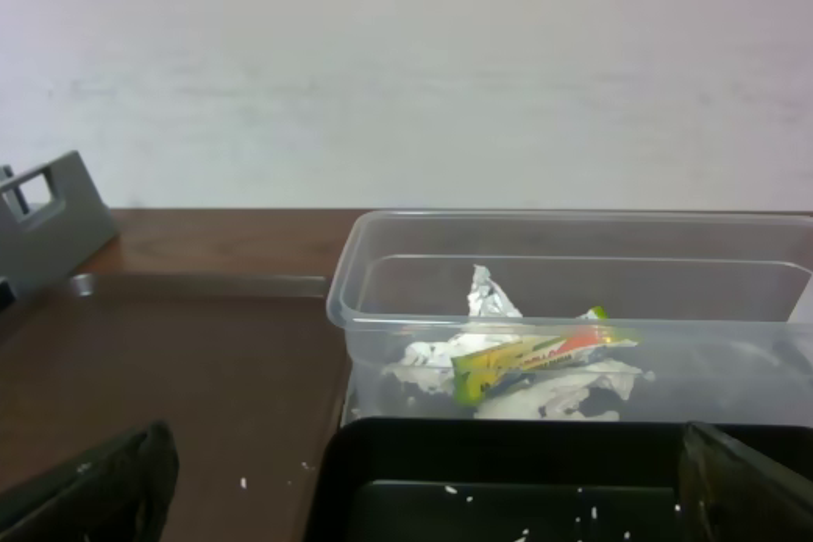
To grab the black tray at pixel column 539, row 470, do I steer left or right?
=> right
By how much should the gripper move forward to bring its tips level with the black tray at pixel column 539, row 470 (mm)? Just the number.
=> 137
